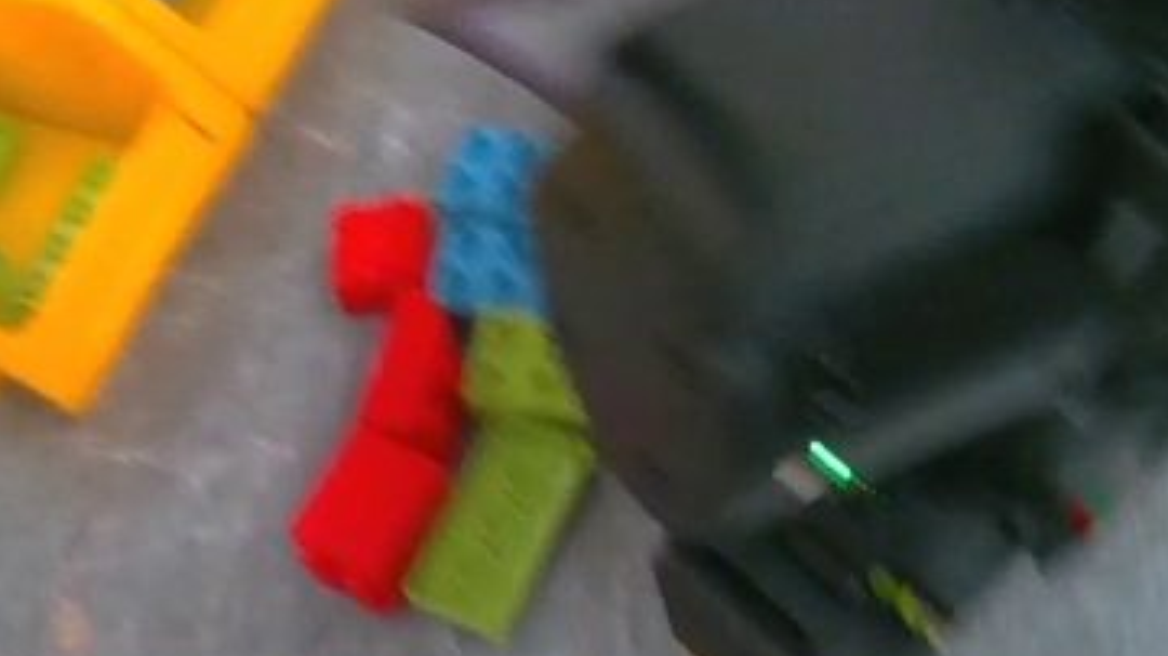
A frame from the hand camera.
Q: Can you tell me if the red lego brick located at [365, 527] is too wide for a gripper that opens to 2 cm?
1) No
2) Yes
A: 2
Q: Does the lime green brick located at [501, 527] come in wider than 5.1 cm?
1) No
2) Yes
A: 1
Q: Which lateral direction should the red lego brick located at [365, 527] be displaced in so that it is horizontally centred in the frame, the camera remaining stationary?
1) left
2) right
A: 2
